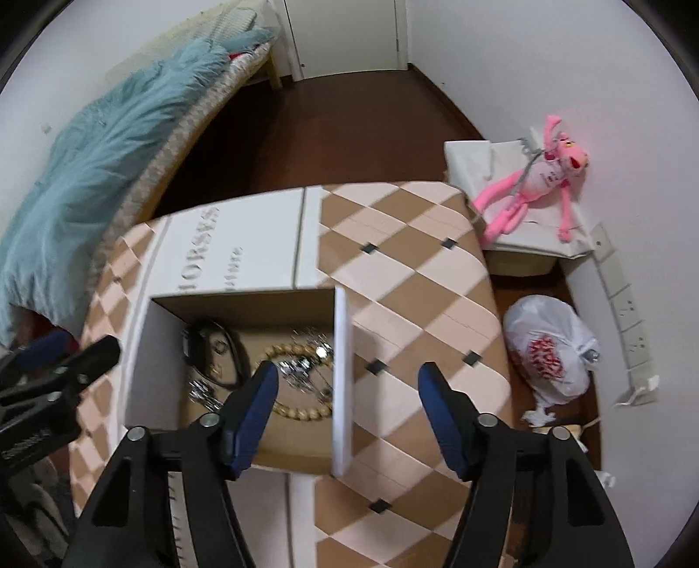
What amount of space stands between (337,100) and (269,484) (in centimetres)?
182.2

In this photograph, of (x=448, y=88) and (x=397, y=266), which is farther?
(x=448, y=88)

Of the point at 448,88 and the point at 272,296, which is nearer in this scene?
the point at 272,296

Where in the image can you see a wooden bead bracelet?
(291,380)

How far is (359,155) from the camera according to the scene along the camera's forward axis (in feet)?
3.45

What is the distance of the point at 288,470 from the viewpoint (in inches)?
5.05

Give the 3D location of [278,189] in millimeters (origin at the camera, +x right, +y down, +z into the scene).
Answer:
(-275, -434, 1001)

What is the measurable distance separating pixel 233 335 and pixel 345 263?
131 millimetres

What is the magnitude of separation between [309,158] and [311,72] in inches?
51.37

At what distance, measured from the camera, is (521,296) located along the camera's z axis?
26.08 inches

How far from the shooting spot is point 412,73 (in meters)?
1.57

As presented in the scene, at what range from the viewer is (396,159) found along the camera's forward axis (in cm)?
101.7

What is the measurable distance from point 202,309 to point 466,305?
0.781 ft

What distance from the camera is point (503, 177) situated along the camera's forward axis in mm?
646

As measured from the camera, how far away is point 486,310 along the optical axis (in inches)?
8.98

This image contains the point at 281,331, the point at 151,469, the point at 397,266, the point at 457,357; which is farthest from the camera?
the point at 397,266

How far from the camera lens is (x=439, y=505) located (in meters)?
0.16

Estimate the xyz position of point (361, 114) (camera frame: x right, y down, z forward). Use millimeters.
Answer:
(75, -1007, 1235)
